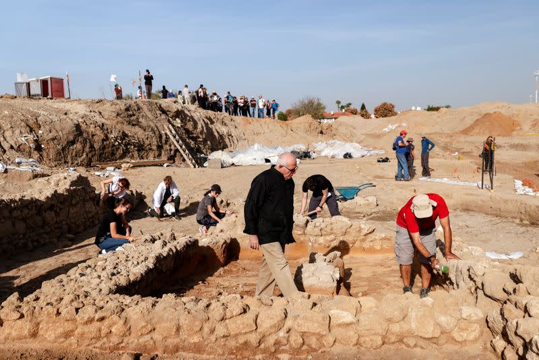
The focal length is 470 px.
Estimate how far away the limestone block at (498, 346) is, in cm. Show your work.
Edges: (492, 338), (503, 350)
True span ≈ 13.4 cm
Apparent span = √((503 − 492)² + (350 − 338)²) = 16 px
Distance = focal length × true span ÷ apparent span = 470 × 13.4 ÷ 16 = 393.6 cm
